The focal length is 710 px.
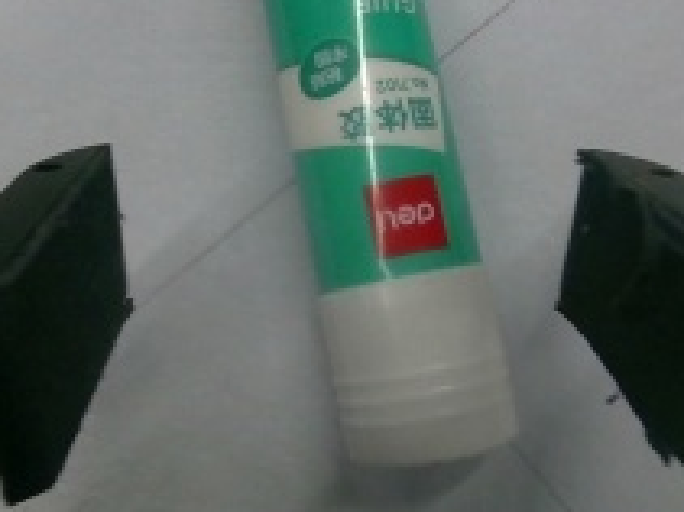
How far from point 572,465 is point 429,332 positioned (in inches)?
1.61

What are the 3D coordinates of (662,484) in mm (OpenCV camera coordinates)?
(52, 37, 116)

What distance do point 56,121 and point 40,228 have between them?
0.179 ft

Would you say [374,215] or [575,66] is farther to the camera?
[575,66]

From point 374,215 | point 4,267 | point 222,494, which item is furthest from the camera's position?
point 222,494

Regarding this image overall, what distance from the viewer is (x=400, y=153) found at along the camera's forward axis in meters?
0.098

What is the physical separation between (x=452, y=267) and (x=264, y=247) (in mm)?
37

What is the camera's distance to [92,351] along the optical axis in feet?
0.294

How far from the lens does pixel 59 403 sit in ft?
0.262

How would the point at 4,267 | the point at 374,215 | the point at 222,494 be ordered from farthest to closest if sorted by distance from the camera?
1. the point at 222,494
2. the point at 374,215
3. the point at 4,267

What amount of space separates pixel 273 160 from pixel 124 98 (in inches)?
1.15

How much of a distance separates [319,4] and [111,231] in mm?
44

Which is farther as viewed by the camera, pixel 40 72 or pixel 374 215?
pixel 40 72

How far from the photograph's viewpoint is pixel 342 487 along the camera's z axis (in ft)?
0.386

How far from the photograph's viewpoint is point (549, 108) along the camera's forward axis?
0.122 metres

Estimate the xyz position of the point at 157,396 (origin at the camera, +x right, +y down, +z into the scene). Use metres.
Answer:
(-0.032, 0.024, 0.119)

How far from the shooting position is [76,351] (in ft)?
0.275

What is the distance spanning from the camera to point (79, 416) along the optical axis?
85 mm

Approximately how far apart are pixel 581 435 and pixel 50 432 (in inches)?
3.26

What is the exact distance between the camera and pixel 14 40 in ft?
0.410

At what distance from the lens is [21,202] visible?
82 mm

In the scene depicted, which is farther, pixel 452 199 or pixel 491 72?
pixel 491 72

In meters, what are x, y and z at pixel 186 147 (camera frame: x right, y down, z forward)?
(-0.028, -0.019, 0.123)
